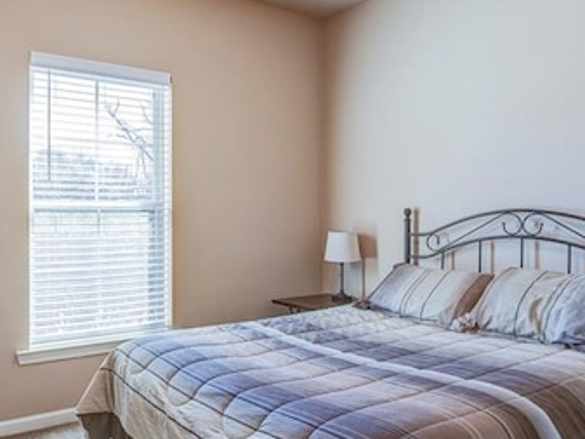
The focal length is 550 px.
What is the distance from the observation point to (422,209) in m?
3.72

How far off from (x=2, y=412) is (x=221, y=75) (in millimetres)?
2488

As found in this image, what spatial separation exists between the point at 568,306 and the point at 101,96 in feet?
8.62

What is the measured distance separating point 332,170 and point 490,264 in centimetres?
140

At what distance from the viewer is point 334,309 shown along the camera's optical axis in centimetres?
319

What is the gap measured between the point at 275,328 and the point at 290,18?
8.43 ft

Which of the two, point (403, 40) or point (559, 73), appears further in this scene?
point (403, 40)

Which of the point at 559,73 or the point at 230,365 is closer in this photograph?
the point at 230,365

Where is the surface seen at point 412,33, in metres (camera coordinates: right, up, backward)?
(0.76, 1.22, -3.76)

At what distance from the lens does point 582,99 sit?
2998 mm

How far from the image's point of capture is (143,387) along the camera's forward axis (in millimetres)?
2032

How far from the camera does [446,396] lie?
1725 mm

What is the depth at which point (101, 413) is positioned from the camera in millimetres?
2290

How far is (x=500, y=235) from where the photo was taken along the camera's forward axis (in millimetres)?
3328

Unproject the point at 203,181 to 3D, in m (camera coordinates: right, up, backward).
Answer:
(-0.60, 0.26, -3.66)

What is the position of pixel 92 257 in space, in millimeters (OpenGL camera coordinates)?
(-1194, -228, -3166)

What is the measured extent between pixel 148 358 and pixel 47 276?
1211 mm

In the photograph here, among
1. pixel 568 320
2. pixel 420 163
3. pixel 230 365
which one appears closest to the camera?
pixel 230 365

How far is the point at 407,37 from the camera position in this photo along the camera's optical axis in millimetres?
3793

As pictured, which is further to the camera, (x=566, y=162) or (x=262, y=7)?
(x=262, y=7)

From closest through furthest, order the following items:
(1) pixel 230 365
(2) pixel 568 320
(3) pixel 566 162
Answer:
1. (1) pixel 230 365
2. (2) pixel 568 320
3. (3) pixel 566 162

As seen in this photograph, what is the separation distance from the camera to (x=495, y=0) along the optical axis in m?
3.34

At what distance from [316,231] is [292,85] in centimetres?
113
